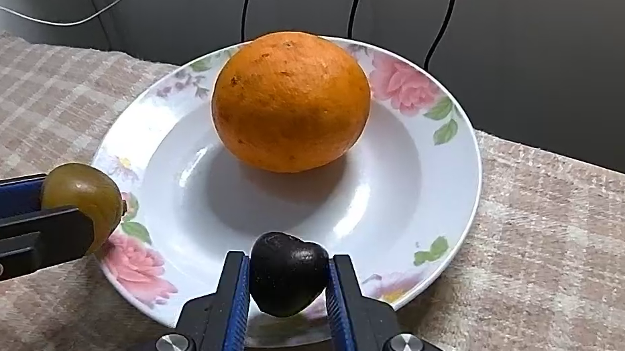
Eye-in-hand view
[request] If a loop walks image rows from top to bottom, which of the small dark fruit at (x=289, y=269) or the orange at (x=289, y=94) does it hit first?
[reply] the orange
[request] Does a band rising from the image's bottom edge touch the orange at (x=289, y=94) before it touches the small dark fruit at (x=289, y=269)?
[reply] no
